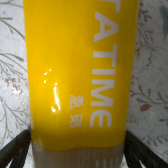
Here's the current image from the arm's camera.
**Question:** how much sideways and how much vertical for the gripper to target the PASTATIME bag at pixel (63, 58)
[A] 0.7 centimetres to the left, then 7.3 centimetres up
[B] 0.7 centimetres to the left, then 7.3 centimetres down
**Answer:** [A] 0.7 centimetres to the left, then 7.3 centimetres up

